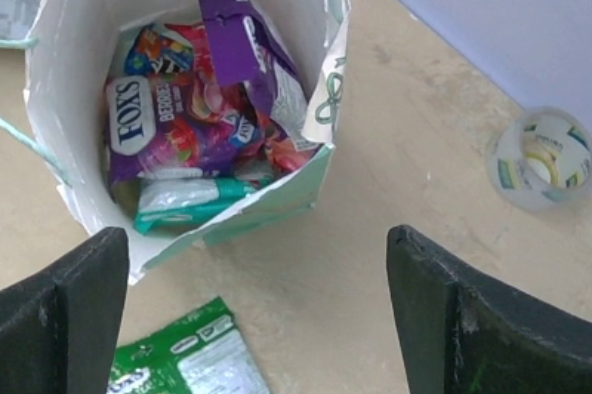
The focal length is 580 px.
Operator: Locate the small tape roll and estimate the distance from the camera (millimeters).
Robot: (542,156), 586 mm
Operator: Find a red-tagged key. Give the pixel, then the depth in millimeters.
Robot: I can't see the red-tagged key here.
